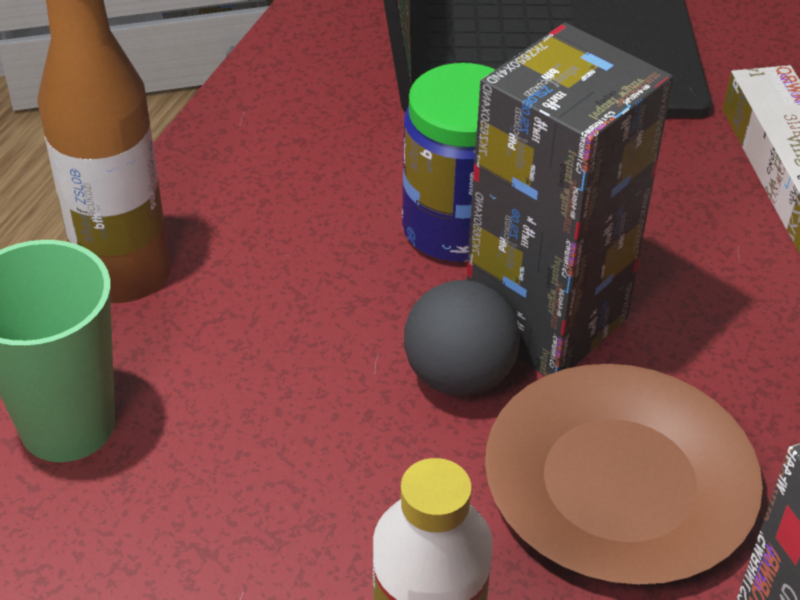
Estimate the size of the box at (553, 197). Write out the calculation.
True span ≈ 19.8 cm
Opposite edges: (523, 361), (585, 32)
Span in pixels = √((585 - 523)² + (361 - 32)²) = 335 px
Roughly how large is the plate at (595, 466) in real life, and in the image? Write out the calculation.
True span ≈ 14.9 cm
Opposite edges: (488, 441), (759, 506)
Span in pixels = √((759 - 488)² + (506 - 441)²) = 279 px
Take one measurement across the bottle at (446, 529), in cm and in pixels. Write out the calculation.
True span ≈ 5.0 cm
Opposite edges: (376, 529), (489, 529)
Span in pixels = 489 - 376 = 113 px
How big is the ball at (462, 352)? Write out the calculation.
True span ≈ 6.5 cm
Opposite edges: (462, 280), (462, 395)
Span in pixels = 395 - 280 = 115 px
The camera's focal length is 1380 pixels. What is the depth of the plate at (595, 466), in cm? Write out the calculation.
Distance = focal length · true span / span in pixels = 1380 · 14.9 / 279 = 73.7 cm
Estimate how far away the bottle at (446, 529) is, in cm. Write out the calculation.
Distance = focal length · true span / span in pixels = 1380 · 5.0 / 113 = 61.1 cm
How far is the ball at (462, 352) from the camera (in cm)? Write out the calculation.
Distance = focal length · true span / span in pixels = 1380 · 6.5 / 115 = 78.0 cm
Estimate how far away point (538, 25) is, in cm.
105.0
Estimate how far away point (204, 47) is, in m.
2.278
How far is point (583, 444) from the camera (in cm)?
77.6
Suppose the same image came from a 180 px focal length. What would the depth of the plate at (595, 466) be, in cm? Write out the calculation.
Distance = focal length · true span / span in pixels = 180 · 14.9 / 279 = 9.6 cm
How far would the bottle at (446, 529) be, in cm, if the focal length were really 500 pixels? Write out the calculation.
Distance = focal length · true span / span in pixels = 500 · 5.0 / 113 = 22.1 cm
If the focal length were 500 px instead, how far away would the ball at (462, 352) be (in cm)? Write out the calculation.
Distance = focal length · true span / span in pixels = 500 · 6.5 / 115 = 28.3 cm
